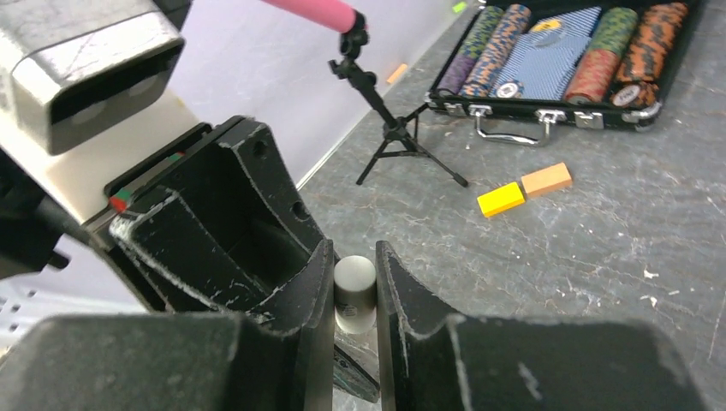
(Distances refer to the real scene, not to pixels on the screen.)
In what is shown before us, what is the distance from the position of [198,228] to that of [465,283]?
36.4 cm

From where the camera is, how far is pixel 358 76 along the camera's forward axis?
1.491 ft

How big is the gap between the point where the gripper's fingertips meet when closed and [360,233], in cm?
41.3

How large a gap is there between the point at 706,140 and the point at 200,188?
1.557ft

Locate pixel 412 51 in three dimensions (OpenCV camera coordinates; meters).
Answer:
(0.108, -0.328, 0.780)

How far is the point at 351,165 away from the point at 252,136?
1.670ft

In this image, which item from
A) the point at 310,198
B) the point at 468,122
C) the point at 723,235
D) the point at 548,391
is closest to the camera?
the point at 548,391

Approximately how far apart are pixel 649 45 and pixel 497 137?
0.610 ft

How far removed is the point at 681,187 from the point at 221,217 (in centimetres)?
43.0

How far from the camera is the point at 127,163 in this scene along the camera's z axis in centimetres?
13.2

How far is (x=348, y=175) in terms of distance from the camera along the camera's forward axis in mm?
646

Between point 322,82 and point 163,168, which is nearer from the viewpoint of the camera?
point 163,168

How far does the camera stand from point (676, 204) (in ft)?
1.17

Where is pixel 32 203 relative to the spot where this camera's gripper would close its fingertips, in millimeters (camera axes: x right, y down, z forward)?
(-164, -18, 35)

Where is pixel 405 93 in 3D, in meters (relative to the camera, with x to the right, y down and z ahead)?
(0.080, -0.205, 0.670)

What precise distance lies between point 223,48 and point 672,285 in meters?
0.65

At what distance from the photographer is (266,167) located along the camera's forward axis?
15.3cm

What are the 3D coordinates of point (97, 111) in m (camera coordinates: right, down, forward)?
(-0.077, -0.028, 0.107)

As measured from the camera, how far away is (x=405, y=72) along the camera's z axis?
70.2 cm

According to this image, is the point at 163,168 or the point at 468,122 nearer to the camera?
the point at 163,168

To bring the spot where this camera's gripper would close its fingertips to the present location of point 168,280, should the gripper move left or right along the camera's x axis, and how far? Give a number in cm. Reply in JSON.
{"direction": "left", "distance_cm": 6.4}

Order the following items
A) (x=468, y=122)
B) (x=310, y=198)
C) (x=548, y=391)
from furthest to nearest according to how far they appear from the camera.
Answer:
1. (x=310, y=198)
2. (x=468, y=122)
3. (x=548, y=391)

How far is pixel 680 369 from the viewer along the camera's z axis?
1.24 inches

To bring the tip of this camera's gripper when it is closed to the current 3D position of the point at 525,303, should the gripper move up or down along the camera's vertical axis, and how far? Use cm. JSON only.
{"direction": "down", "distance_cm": 8.5}

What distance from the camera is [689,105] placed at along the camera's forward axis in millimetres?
397

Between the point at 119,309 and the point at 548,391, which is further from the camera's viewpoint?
the point at 119,309

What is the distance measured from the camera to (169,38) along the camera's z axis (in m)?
0.10
